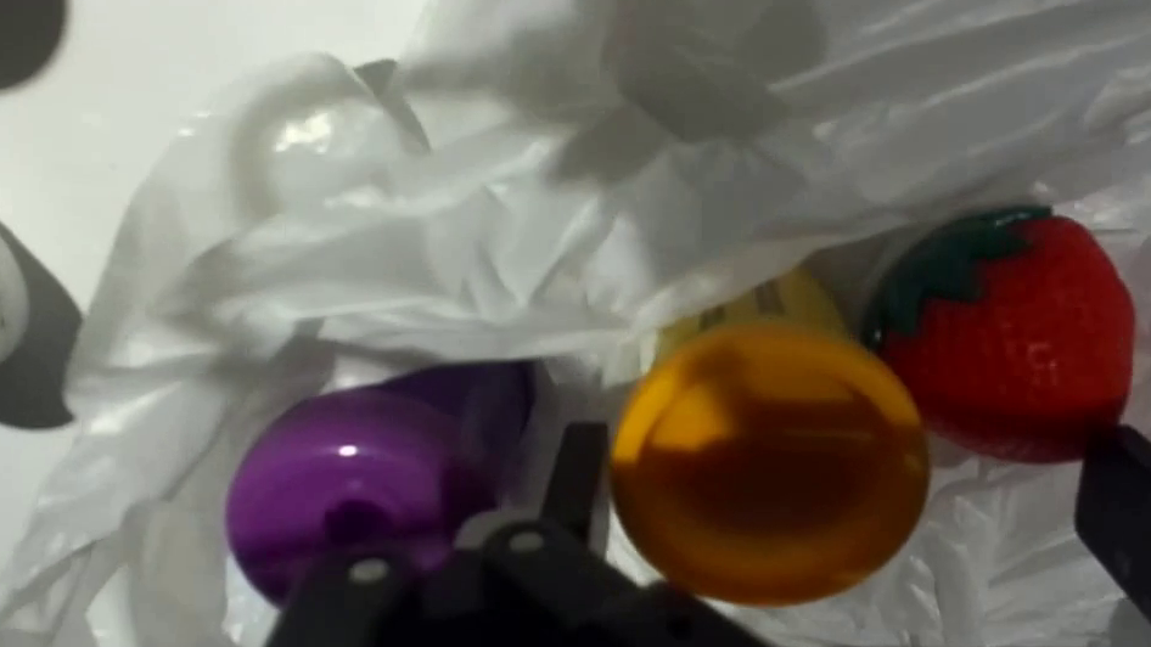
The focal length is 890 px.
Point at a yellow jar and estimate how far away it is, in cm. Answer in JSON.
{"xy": [769, 459], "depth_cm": 14.4}
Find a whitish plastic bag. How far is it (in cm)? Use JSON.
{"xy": [359, 209], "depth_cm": 12.9}
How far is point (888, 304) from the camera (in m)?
0.167
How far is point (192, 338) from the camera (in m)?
0.130
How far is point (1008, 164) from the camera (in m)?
0.163
